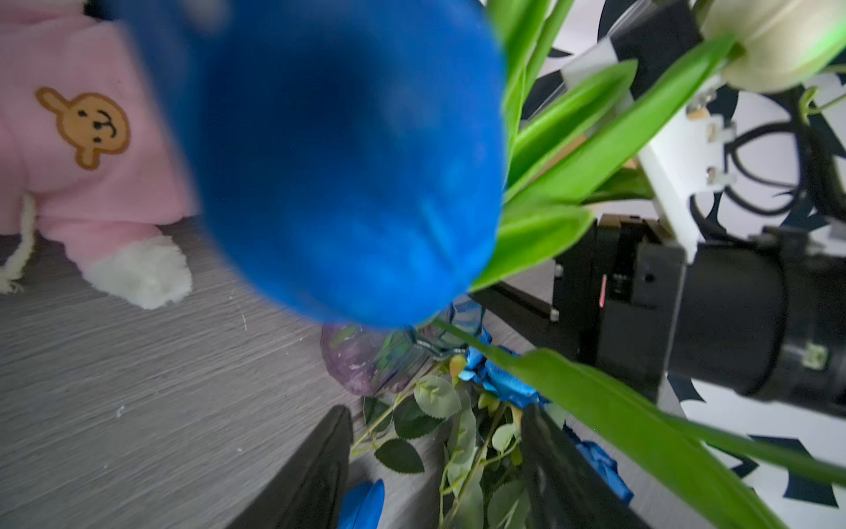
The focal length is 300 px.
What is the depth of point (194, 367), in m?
0.22
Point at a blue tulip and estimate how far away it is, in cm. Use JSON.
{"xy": [362, 504], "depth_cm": 21.8}
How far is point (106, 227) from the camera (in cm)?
18.5
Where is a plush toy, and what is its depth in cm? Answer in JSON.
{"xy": [92, 179], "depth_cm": 17.4}
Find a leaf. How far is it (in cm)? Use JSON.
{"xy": [398, 454], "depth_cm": 24.8}
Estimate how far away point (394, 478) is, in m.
0.26
